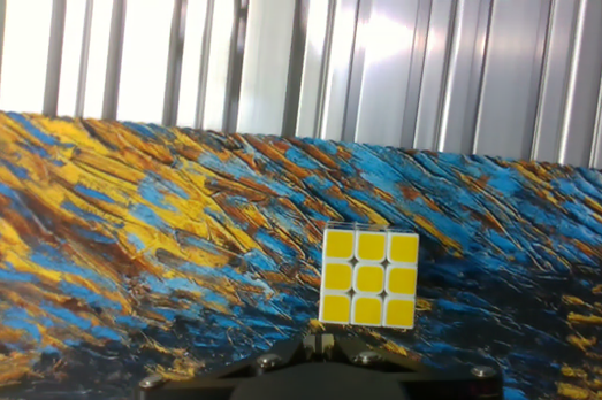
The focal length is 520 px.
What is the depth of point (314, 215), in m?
0.345
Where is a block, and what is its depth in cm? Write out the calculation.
Pixel: (366, 314)
Opposite edges: (365, 324), (367, 294)
Span in the image = √((367 - 365)² + (324 - 294)²) = 30 px
Real span ≈ 1.9 cm
Distance = focal length · real span / span in the image = 520 · 1.9 / 30 = 32.9 cm
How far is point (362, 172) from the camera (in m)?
0.344
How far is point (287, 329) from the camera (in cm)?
34.8
